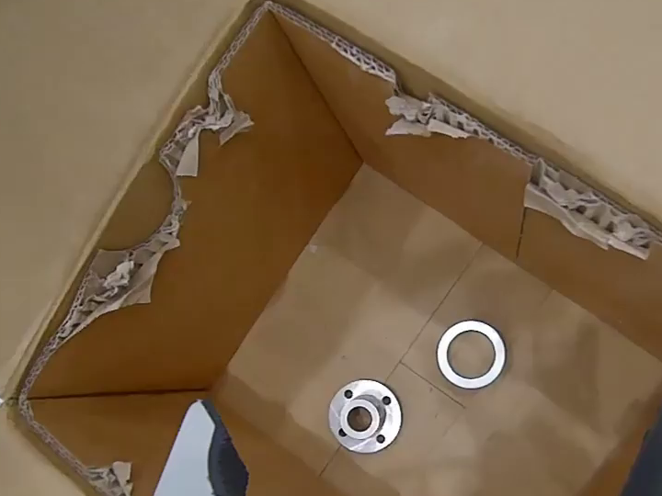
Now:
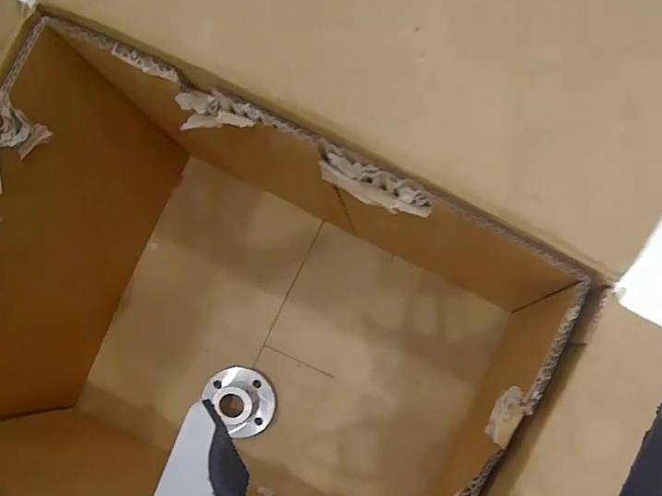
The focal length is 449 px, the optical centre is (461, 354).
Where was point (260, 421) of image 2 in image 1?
[382, 439]
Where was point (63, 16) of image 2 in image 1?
[288, 2]
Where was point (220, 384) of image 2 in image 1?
[350, 394]
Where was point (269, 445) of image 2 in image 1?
[386, 466]
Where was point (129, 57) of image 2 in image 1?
[349, 52]
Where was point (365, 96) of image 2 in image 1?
[603, 116]
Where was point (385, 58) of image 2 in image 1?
[636, 75]
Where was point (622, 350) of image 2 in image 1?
out of view
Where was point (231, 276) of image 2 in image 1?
[379, 287]
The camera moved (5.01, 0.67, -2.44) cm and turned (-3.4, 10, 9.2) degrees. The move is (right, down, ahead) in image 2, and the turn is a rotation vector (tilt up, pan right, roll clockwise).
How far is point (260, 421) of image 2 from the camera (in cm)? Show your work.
Same point in image 1: (382, 439)
Lens distortion: small
Without the rotation = (382, 439) rotated by (3.4, -10, -9.2) degrees = (313, 433)
Disparity in x = 313 - 260 = 53 px
Pixels from centre = 313 - 461 = -148 px
Depth = (focal length × move right - pixels from centre × move ahead) / disparity = (449 × 5.01 - (-148) × (-2.44)) / 53 = (2249.49 - 361.12) / 53 = 1888.37 / 53 = 35.6 cm
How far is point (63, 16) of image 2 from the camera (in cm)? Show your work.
Same point in image 1: (288, 2)
Lens distortion: too large to triangulate
Depth by eye ≈ 18.7 cm
